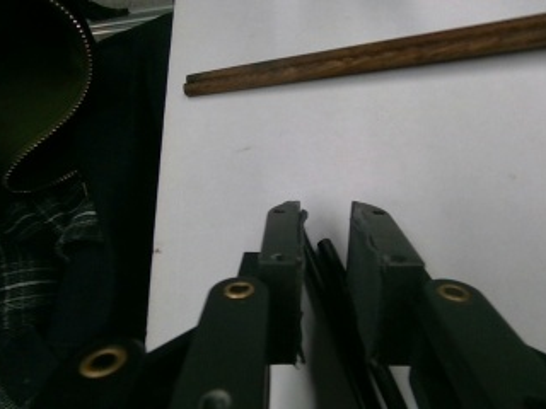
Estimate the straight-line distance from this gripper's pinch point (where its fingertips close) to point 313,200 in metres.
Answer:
0.01

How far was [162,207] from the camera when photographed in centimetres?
12.7

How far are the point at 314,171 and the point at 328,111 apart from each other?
0.03 meters

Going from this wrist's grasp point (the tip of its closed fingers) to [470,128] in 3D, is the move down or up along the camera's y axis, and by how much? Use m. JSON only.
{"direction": "up", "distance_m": 0.032}

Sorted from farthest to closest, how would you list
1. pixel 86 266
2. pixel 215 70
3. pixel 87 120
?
pixel 87 120 > pixel 86 266 > pixel 215 70

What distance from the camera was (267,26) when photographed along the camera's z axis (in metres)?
0.16

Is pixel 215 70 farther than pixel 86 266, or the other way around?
pixel 86 266

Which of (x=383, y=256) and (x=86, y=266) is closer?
(x=383, y=256)

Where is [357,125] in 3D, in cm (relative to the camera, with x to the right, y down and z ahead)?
(3.0, -2.8, 12.9)

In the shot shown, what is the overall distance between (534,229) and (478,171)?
2.4 centimetres

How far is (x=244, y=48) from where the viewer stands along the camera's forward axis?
0.501ft

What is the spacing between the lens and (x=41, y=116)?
210 millimetres

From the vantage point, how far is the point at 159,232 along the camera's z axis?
12.3 cm

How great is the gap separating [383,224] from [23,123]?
0.22m

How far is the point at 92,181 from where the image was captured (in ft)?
0.68

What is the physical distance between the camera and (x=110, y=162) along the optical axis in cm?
21.1

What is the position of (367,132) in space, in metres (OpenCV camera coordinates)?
(0.033, -0.025, 0.128)

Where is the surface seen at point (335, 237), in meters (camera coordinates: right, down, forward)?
(0.017, 0.009, 0.098)

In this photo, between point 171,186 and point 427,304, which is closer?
point 427,304

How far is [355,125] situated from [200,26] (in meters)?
0.09

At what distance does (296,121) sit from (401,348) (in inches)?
3.45

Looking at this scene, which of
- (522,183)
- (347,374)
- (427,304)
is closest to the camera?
(427,304)

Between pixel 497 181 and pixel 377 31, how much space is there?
0.08 metres

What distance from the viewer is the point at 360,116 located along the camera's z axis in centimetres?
13.1

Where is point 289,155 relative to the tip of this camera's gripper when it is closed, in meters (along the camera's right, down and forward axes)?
(-0.008, -0.023, 0.016)

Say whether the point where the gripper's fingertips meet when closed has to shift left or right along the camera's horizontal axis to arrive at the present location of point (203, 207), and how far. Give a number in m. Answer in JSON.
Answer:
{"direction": "left", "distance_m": 0.036}

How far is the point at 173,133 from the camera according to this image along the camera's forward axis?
140mm
